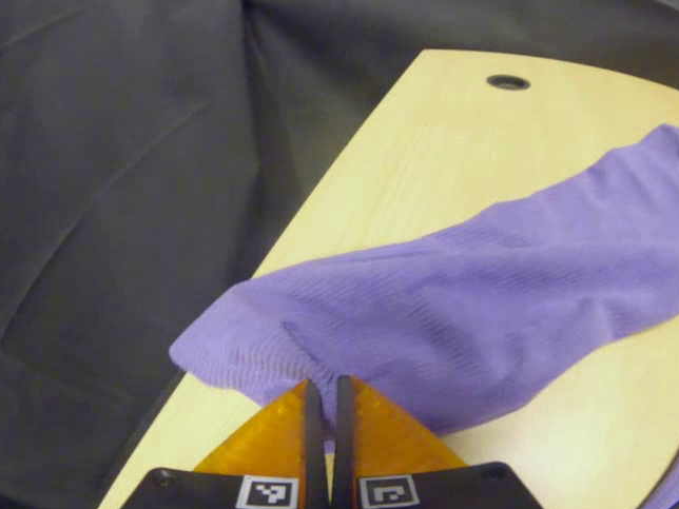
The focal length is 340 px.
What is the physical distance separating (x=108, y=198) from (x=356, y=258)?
0.573 m

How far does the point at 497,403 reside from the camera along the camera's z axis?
0.130 meters

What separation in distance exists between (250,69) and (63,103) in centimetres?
50.3

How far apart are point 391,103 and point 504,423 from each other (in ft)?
1.275

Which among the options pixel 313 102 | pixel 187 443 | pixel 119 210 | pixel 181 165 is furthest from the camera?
pixel 313 102

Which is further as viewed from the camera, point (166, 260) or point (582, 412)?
point (166, 260)

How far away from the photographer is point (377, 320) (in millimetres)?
165

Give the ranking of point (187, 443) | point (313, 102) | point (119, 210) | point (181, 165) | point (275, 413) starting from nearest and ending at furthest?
point (275, 413), point (187, 443), point (119, 210), point (181, 165), point (313, 102)

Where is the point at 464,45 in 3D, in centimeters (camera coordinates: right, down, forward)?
(24.3, -44.8, 49.4)

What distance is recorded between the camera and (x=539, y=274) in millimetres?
159

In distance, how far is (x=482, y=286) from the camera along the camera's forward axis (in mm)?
167

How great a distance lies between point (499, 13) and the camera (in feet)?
1.296

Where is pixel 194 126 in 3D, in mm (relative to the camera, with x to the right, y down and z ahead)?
(-324, -323, 656)

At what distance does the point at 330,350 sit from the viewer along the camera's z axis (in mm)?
158

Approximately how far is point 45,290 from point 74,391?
9.18 inches

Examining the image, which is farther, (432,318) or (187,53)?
(187,53)

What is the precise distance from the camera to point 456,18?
1.487 ft

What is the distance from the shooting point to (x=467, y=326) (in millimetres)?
154

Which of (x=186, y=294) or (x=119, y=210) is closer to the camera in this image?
(x=119, y=210)

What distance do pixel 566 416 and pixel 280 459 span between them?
14.0 cm

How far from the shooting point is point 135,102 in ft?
1.703

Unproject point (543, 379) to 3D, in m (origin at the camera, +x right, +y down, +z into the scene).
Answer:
(0.099, 0.070, 0.131)

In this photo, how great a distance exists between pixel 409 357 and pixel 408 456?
75 millimetres
